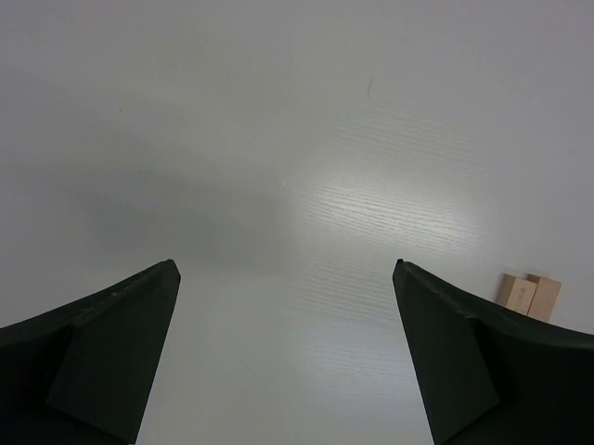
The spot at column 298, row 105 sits 12.4 inches from the camera.
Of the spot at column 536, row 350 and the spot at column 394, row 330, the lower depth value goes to the spot at column 536, row 350.
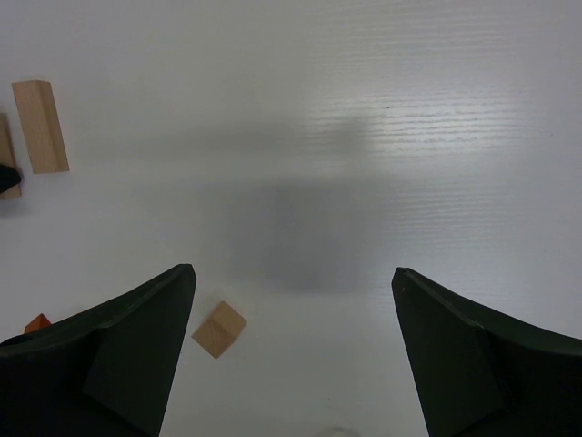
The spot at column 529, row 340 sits 2.8 inches from the camera.
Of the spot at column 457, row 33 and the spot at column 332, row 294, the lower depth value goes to the spot at column 457, row 33.
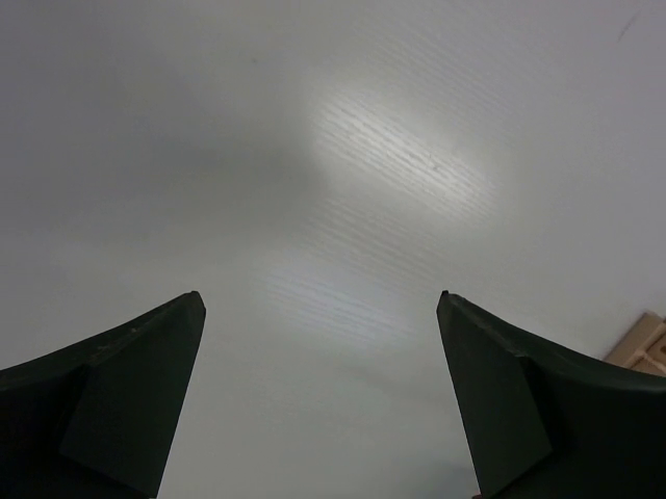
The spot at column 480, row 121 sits 9.3 inches from the camera.
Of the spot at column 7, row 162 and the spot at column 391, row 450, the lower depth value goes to the spot at column 7, row 162.
